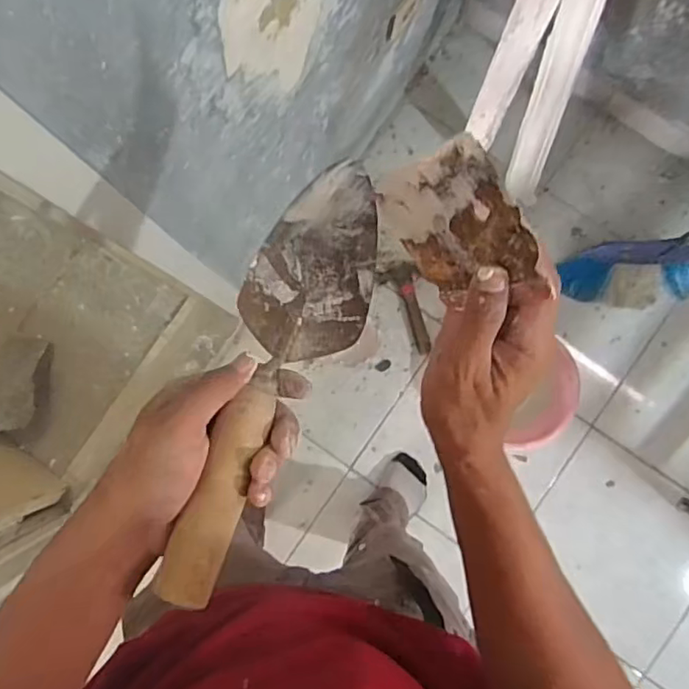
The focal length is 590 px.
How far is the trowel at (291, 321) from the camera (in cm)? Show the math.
Endpoints: (337, 162), (204, 605)
True size ~ 28.0 cm
Size in pixels = sqrt((337 - 204)**2 + (605 - 162)**2) = 463 px
Depth = focal length * true size / size in pixels = 590 * 28.0 / 463 = 35.7 cm
